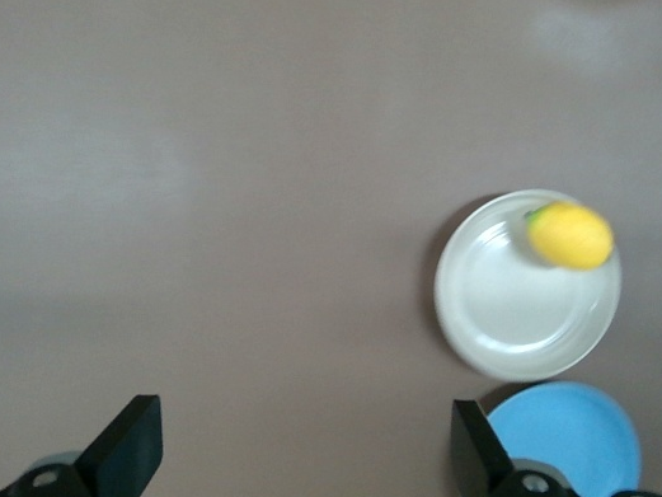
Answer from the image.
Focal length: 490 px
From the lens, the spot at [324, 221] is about 19.9 inches away.
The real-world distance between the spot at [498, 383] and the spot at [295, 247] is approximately 10.5 inches.
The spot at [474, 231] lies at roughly 19.9 inches from the camera.
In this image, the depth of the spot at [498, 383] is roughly 21.1 inches.
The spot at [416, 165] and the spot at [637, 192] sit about 9.8 inches from each other.
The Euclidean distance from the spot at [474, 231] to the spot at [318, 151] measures 7.1 inches.
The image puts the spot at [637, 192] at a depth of 20.8 inches.
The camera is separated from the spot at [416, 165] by 20.0 inches.
